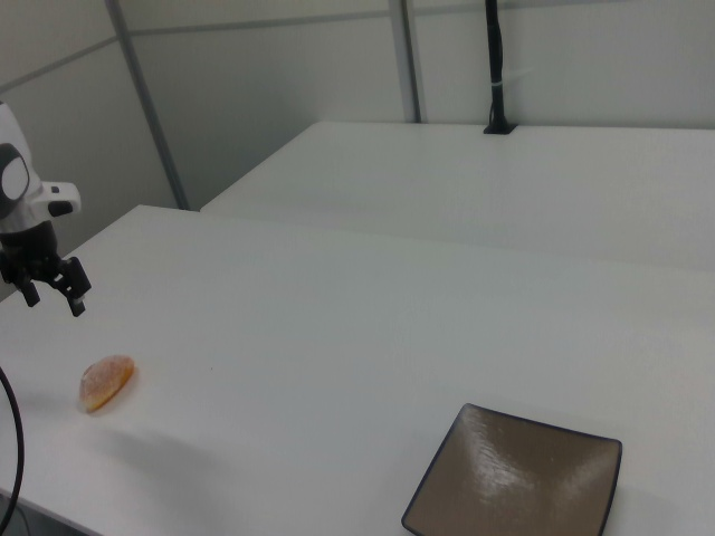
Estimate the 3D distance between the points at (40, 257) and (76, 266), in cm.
5.1
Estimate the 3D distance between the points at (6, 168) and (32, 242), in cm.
16.3
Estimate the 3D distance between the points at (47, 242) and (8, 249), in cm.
5.4
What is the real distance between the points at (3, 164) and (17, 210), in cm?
11.1
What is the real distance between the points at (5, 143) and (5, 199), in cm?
8.7
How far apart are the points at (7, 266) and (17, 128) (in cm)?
24.9
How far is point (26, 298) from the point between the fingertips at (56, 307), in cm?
5.0
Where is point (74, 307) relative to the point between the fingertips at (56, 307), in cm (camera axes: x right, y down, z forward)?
4.2, -0.2, -3.2
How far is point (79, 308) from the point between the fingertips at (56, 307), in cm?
5.8
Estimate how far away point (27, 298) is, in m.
1.102
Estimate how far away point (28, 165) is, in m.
0.959
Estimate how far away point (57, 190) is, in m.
1.008
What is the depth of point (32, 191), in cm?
97.2
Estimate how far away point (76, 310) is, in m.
1.080
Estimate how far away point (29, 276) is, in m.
1.065
